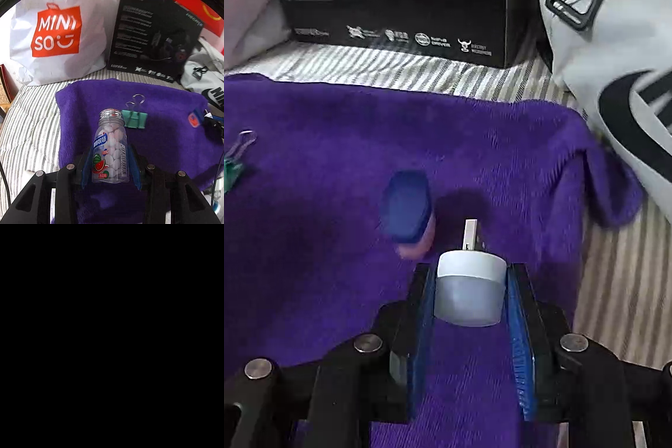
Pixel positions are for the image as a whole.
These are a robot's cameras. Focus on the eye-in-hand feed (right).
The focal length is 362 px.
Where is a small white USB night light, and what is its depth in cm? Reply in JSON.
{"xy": [470, 292], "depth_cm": 10.6}
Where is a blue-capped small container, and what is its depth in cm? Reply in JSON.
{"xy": [409, 216], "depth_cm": 15.6}
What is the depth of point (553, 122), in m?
0.18
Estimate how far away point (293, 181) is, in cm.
21.0
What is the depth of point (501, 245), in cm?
18.1
